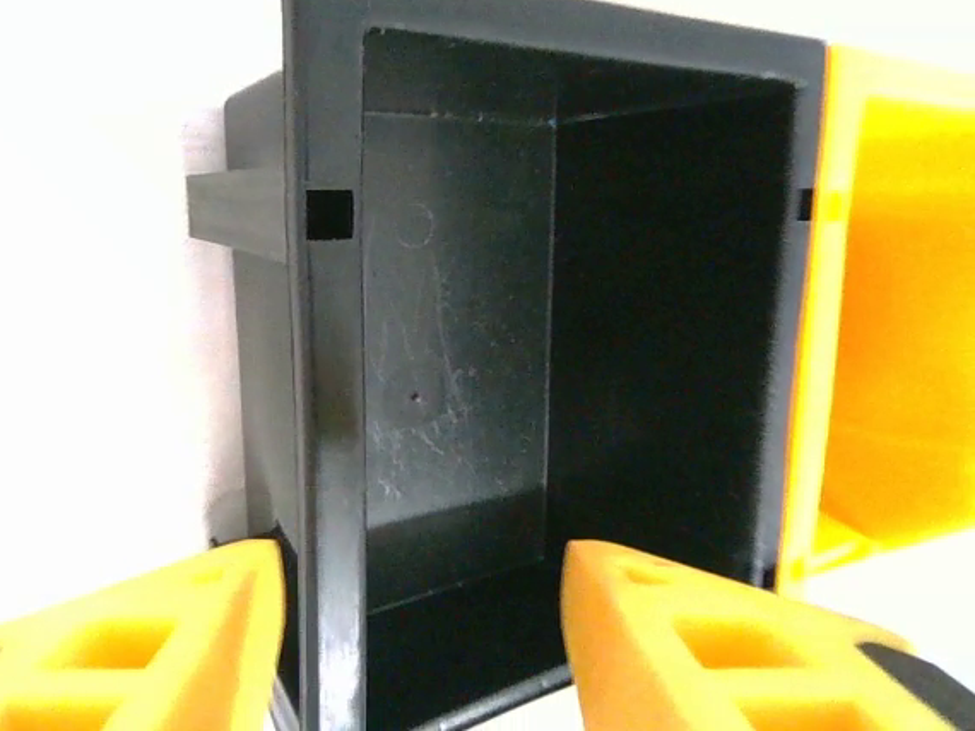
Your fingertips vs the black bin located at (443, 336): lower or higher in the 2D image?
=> Lower.
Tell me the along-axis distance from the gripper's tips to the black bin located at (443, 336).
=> 4.3 inches.
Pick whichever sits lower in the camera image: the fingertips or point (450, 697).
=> Point (450, 697).
